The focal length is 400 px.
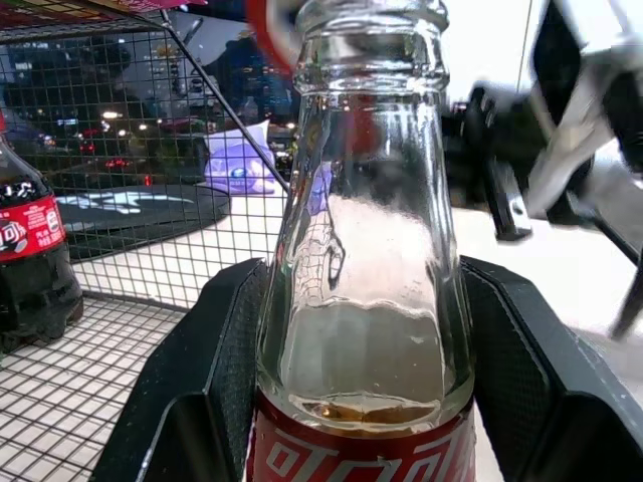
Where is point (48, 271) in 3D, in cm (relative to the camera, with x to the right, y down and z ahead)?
(-18.6, 1.9, 26.4)

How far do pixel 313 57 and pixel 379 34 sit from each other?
0.046ft

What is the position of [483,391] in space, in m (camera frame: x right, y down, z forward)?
(0.031, 0.029, 0.078)

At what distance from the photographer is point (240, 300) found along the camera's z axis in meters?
0.08

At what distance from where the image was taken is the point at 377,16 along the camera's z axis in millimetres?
73

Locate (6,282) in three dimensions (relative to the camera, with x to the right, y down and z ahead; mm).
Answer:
(-201, 24, 246)

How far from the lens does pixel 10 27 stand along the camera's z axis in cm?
25.1

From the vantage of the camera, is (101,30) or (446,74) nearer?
(446,74)

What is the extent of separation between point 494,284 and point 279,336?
4.4cm

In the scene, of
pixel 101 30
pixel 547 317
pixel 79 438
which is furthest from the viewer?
pixel 101 30

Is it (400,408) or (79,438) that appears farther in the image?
(79,438)

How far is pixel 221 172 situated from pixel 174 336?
0.66m

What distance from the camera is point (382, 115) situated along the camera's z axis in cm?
7.9

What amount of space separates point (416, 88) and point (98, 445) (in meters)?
0.21

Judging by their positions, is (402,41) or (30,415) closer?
(402,41)

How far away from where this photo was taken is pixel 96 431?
0.20m

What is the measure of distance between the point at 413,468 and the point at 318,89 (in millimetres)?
75

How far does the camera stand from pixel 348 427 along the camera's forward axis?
6.9cm

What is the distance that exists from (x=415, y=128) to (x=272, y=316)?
4.8 cm

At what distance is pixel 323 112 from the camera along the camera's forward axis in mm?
83

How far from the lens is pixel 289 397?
0.240ft

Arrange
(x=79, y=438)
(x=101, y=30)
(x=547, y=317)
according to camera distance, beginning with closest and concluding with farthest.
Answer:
(x=547, y=317), (x=79, y=438), (x=101, y=30)

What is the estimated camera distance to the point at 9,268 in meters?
0.24
